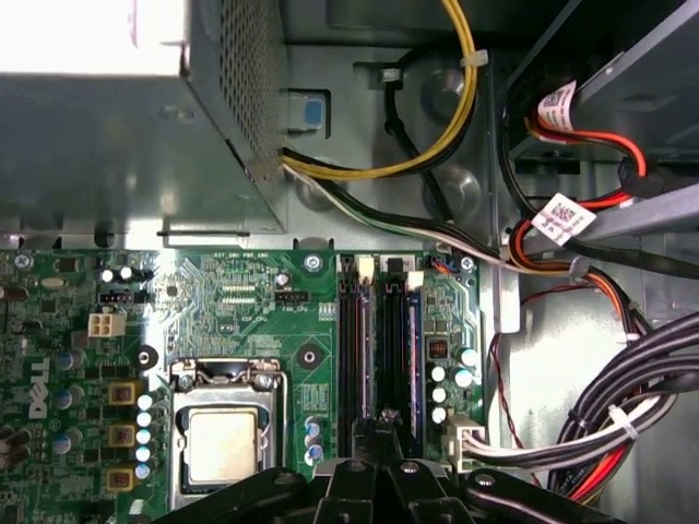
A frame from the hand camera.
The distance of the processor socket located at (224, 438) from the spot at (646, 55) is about 207 mm.
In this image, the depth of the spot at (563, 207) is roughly 131 mm.
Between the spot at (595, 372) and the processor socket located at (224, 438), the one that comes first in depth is the processor socket located at (224, 438).
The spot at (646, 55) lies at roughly 124 mm from the camera.
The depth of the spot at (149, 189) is 127 mm.
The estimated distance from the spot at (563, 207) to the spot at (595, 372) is 133 mm.
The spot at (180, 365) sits 192 mm from the camera.
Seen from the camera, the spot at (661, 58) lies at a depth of 125 mm.
